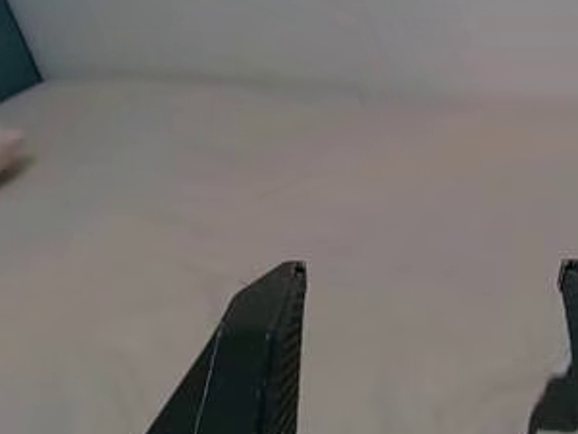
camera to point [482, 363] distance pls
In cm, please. 58.1 centimeters
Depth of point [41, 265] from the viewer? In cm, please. 89.8 centimeters
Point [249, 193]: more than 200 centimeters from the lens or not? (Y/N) N
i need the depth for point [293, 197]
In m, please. 0.862 meters
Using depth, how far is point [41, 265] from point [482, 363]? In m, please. 0.528 meters
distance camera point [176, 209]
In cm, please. 91.2 centimeters
